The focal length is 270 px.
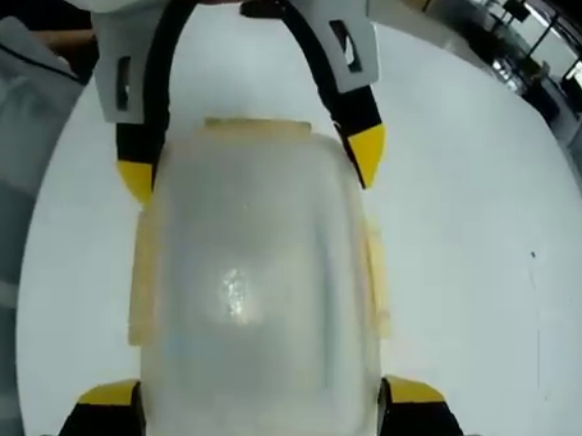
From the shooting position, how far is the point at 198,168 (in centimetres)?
13.5

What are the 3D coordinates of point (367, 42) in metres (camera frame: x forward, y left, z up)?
(0.094, -0.034, 0.074)

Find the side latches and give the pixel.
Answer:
[141, 285]

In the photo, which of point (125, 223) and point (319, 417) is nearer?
point (319, 417)

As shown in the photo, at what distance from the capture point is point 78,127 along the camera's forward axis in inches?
8.36

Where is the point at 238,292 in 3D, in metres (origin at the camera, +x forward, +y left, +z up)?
(0.116, 0.023, -0.033)

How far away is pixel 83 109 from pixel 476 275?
460 mm

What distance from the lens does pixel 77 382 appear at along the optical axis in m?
0.12

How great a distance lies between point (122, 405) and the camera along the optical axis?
60 millimetres

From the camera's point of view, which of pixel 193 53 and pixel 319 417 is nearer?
pixel 319 417

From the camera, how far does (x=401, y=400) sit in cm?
7.6

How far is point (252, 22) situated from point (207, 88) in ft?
0.65

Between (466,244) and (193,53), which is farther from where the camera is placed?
(193,53)

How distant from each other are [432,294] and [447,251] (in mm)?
49

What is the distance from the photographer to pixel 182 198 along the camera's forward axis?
128 millimetres

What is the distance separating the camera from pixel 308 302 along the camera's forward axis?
4.70 inches

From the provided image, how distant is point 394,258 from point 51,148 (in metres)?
0.36

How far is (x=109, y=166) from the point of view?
199 millimetres
